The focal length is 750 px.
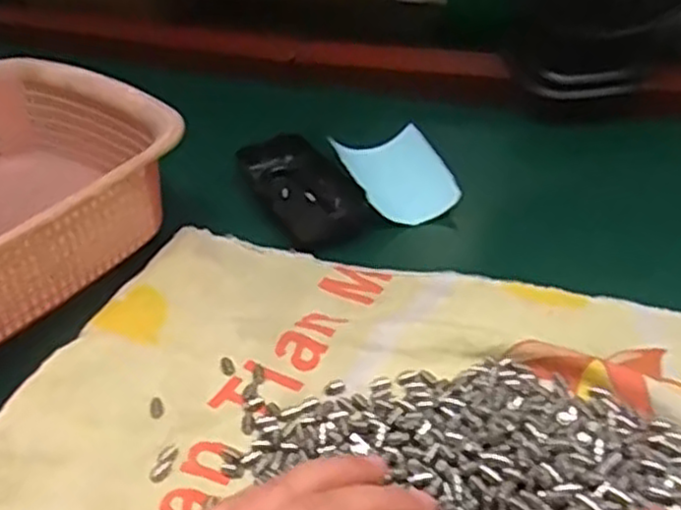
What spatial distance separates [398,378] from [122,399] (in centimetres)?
13.5

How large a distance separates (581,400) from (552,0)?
0.990ft

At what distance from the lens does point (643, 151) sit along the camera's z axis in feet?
1.888

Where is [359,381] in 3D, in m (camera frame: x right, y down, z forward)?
(0.009, 0.062, 0.367)

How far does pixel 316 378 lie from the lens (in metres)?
0.375

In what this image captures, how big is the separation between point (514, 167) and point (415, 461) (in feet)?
1.128

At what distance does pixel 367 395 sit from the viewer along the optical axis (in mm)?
359

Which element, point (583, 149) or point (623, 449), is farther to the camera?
point (583, 149)

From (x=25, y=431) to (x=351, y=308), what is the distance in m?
0.175

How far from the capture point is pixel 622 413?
0.344 metres

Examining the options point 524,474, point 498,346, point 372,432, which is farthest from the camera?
point 498,346

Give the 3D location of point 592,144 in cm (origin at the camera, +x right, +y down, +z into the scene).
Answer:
(19.2, -8.4, 58.1)

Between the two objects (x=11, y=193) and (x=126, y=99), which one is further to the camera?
(x=11, y=193)

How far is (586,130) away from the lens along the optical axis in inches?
22.65

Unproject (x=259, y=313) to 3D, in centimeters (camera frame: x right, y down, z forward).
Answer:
(-4.5, 3.2, 41.1)

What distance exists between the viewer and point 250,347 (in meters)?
0.393

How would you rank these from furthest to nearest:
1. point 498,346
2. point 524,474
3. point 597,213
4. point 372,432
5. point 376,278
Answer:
point 597,213 → point 376,278 → point 498,346 → point 372,432 → point 524,474

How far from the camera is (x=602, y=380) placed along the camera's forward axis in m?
0.355

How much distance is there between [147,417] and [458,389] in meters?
0.148

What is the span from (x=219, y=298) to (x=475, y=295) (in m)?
0.142

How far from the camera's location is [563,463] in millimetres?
302

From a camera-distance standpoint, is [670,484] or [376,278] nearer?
[670,484]

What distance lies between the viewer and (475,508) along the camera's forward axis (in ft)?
0.965
